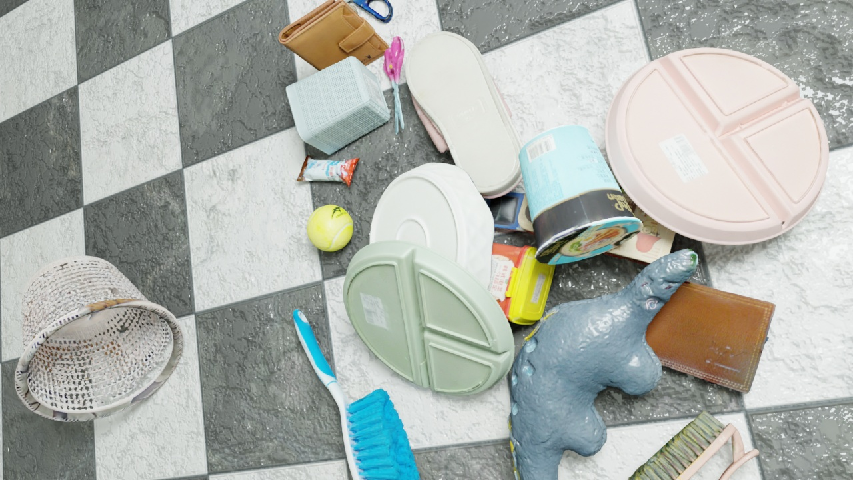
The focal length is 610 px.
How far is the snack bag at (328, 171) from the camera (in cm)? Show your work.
Opposite edges: (301, 167), (353, 172)
True size ~ 7.7 cm
Size in pixels = sqrt((353 - 301)**2 + (172 - 167)**2) = 52 px
Depth = focal length * true size / size in pixels = 610 * 7.7 / 52 = 90.3 cm
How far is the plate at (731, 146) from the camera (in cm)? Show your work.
Opposite edges: (606, 148), (829, 150)
True size ~ 23.1 cm
Size in pixels = sqrt((829 - 606)**2 + (150 - 148)**2) = 223 px
Depth = focal length * true size / size in pixels = 610 * 23.1 / 223 = 63.2 cm
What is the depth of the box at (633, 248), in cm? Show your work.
Opposite edges: (523, 200), (673, 240)
True size ~ 18.0 cm
Size in pixels = sqrt((673 - 523)**2 + (240 - 200)**2) = 155 px
Depth = focal length * true size / size in pixels = 610 * 18.0 / 155 = 70.8 cm
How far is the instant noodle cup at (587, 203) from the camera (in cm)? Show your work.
Opposite edges: (531, 139), (598, 254)
True size ~ 13.9 cm
Size in pixels = sqrt((598 - 531)**2 + (254 - 139)**2) = 133 px
Depth = focal length * true size / size in pixels = 610 * 13.9 / 133 = 63.8 cm
